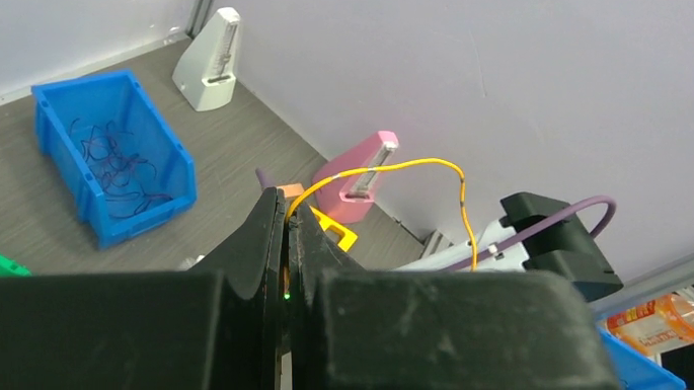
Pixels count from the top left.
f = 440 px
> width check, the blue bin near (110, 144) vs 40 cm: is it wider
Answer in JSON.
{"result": false}
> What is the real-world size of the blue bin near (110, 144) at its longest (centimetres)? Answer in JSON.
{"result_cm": 25.3}
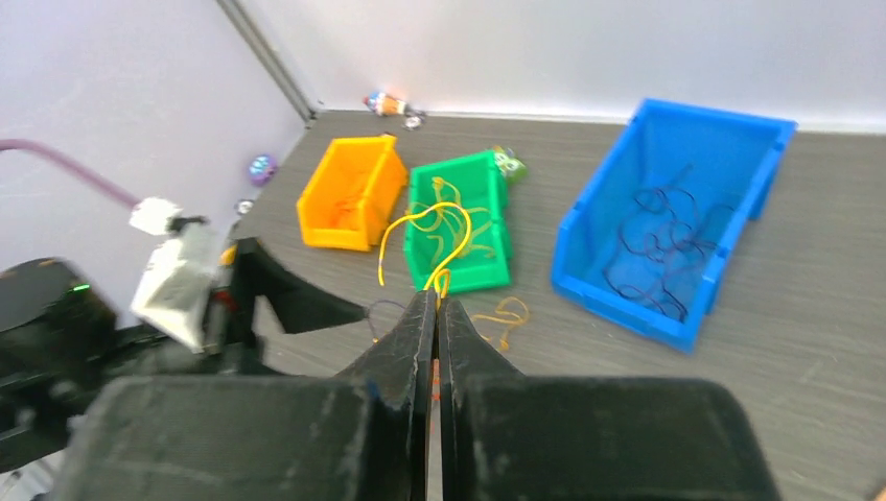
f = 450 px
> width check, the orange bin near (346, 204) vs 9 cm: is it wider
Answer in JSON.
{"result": true}
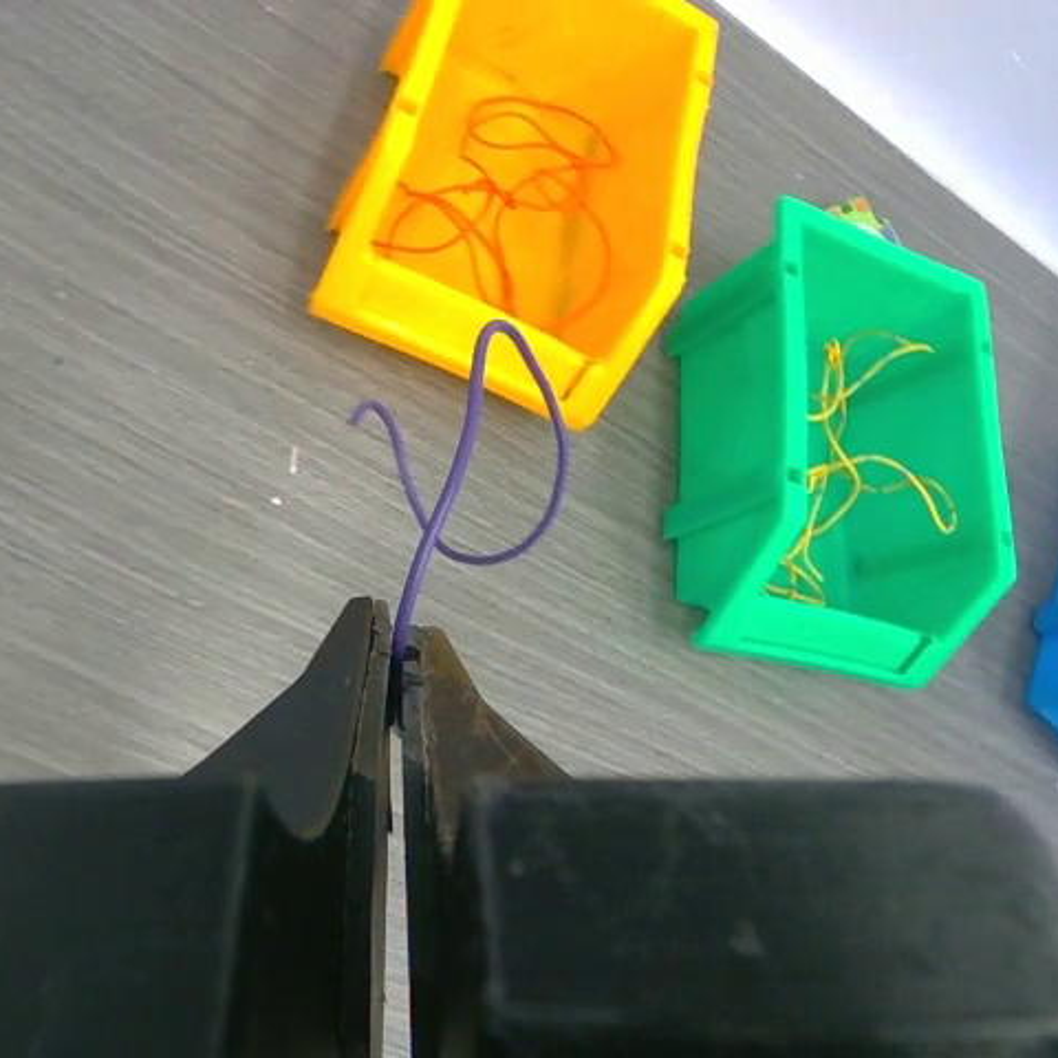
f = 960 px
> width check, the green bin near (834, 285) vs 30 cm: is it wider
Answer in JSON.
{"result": false}
